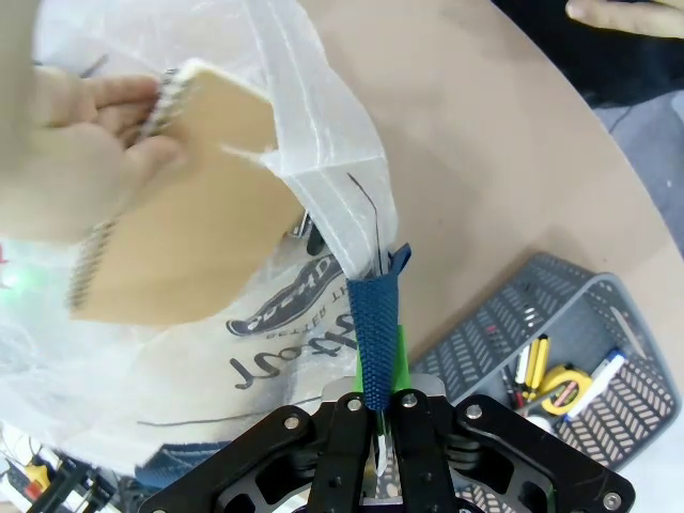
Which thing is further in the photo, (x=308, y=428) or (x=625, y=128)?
(x=625, y=128)

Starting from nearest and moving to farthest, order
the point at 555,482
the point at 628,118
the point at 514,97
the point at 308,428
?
the point at 555,482
the point at 308,428
the point at 514,97
the point at 628,118

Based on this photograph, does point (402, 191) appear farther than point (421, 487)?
Yes

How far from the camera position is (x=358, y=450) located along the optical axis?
0.292ft

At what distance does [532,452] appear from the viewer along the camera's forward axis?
79 mm

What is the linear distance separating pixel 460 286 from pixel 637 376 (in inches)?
10.05

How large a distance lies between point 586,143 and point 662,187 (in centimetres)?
115.1

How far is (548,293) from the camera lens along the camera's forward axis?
28.9cm

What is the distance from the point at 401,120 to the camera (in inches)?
14.08

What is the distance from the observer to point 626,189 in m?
0.35

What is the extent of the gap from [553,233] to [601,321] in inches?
4.92

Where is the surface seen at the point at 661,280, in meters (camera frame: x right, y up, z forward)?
(0.390, -0.021, 0.371)

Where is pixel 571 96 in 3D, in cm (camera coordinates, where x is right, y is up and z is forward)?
(24.0, 17.9, 34.1)

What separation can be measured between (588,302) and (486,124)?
22.7 centimetres

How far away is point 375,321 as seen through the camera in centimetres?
11.1

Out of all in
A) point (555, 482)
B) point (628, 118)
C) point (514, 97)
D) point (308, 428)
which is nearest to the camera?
point (555, 482)

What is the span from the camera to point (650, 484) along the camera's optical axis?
0.43 meters

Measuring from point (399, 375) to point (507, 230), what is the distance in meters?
0.30

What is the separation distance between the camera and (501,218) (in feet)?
1.22

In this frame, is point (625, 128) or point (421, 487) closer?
point (421, 487)

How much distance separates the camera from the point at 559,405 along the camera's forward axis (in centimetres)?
39.2

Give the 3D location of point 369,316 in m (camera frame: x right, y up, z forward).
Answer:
(0.006, -0.015, 0.111)

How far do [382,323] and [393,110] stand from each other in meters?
0.30
